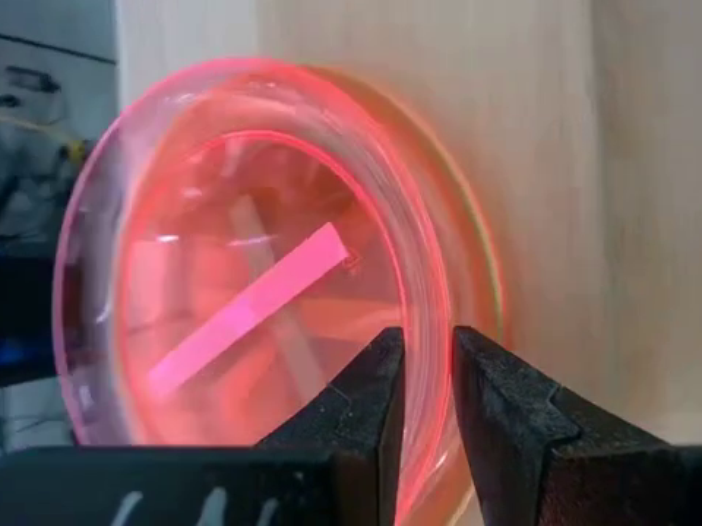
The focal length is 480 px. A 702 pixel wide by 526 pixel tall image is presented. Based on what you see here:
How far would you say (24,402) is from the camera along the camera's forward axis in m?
2.392

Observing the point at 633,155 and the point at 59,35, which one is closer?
the point at 633,155

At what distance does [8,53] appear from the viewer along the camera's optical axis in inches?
101.55

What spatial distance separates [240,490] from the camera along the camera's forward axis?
3.5 centimetres

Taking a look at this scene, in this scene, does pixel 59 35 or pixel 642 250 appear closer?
pixel 642 250

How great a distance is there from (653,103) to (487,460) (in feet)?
0.693

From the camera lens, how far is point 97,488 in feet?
0.119

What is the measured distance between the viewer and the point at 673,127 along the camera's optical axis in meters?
0.210

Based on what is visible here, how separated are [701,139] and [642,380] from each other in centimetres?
11.8

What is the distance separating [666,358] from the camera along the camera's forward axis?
21.4cm

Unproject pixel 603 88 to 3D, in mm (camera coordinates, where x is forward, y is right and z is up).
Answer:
(228, 127, 88)

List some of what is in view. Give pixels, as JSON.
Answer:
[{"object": "neon pink plate", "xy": [244, 263]}]

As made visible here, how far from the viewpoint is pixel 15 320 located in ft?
6.244

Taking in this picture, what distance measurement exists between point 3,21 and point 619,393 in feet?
11.269

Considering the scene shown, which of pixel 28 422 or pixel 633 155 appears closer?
pixel 633 155

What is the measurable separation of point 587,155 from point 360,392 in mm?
215

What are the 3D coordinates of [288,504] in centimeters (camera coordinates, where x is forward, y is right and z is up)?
(3.5, -0.5, -1.8)

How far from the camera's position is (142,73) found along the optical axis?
0.667ft
